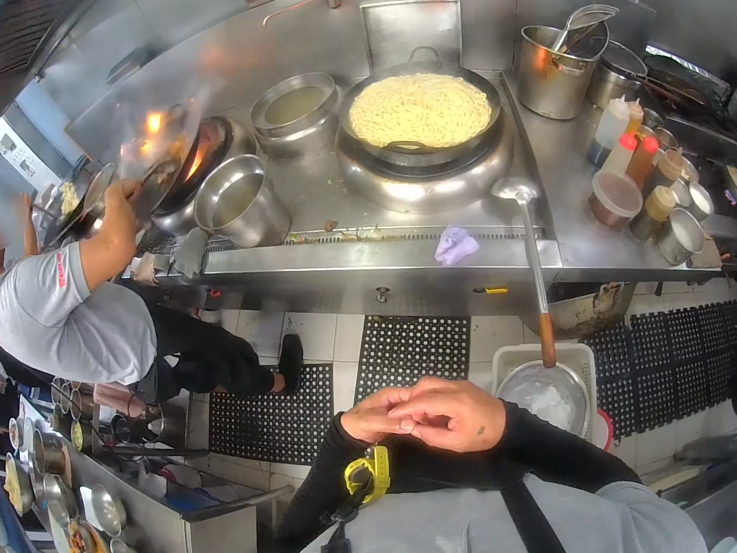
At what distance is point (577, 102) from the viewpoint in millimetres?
754

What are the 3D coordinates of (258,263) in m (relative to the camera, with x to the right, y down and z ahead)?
(-0.312, -0.037, 0.871)

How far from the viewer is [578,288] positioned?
1062mm

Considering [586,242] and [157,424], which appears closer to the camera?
[586,242]

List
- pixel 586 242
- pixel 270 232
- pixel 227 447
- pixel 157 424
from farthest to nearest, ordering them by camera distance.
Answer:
pixel 227 447
pixel 157 424
pixel 270 232
pixel 586 242

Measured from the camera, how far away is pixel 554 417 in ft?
2.669

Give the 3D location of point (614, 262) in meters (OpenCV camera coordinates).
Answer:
(0.617, -0.042, 0.629)

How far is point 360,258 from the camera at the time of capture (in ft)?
2.569

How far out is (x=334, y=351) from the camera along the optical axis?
4.901ft

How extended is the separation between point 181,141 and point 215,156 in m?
0.172

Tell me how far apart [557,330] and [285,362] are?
47.99 inches

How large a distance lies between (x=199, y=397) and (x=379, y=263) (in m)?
1.396

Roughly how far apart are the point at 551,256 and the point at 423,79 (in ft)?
2.080

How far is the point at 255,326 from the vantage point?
5.437ft

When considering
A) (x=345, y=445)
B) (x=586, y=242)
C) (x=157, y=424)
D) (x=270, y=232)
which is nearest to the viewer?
(x=345, y=445)

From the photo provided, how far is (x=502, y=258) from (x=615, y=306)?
1.821 ft

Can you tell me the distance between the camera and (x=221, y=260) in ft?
2.902

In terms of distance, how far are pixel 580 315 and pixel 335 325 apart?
1113 mm

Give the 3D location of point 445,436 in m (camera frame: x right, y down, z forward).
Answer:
(0.081, 0.175, 0.309)

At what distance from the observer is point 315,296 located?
160.1cm

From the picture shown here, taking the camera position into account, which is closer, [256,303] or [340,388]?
[340,388]

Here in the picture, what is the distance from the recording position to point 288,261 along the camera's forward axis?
2.773ft

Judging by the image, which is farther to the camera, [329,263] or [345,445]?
[329,263]
